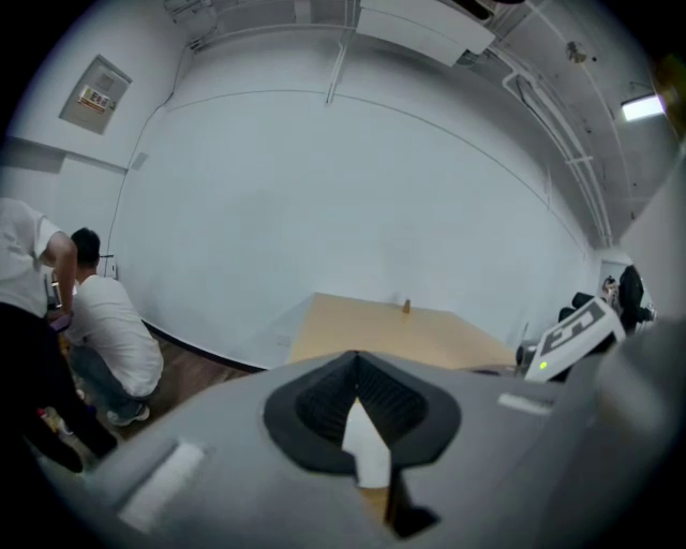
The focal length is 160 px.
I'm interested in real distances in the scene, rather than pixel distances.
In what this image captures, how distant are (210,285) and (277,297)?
1.509 ft

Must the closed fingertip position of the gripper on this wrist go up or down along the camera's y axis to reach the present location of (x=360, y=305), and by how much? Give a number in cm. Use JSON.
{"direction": "down", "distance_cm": 12.1}

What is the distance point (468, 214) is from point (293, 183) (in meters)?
1.196

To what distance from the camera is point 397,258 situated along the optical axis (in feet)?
3.143

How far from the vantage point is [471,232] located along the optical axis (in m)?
0.992

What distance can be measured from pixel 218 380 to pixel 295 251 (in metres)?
1.026

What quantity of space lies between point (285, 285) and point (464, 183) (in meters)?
1.407

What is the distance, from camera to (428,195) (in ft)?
3.008

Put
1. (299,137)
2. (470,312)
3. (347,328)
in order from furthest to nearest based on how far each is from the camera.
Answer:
(470,312) → (299,137) → (347,328)

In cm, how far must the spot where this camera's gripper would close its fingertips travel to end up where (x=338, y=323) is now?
52.1

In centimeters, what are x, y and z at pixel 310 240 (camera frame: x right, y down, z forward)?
(-20.7, -18.3, 88.4)

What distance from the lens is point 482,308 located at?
1117mm

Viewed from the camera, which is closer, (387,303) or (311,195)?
(311,195)

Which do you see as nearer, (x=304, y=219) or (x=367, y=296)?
(x=304, y=219)

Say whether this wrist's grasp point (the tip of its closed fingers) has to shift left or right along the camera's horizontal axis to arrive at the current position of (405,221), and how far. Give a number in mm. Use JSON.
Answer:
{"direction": "right", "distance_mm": 348}

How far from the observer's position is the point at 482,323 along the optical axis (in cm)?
114.2

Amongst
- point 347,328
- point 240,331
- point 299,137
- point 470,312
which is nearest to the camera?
point 347,328

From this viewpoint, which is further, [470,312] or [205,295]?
[470,312]

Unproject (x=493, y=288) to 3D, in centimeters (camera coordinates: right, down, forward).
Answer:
(125.2, 13.5, 110.3)

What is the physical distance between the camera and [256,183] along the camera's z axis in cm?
79.4

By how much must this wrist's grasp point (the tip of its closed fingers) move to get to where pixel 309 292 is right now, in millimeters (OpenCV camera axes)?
(-230, 58, 818)

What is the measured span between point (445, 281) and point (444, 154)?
899mm

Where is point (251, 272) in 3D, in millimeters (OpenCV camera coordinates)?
(-564, -2, 871)

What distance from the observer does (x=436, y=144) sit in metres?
0.863

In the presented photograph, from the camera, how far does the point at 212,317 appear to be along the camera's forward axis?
878 mm

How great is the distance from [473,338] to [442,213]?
0.774 m

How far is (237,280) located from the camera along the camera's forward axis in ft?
2.844
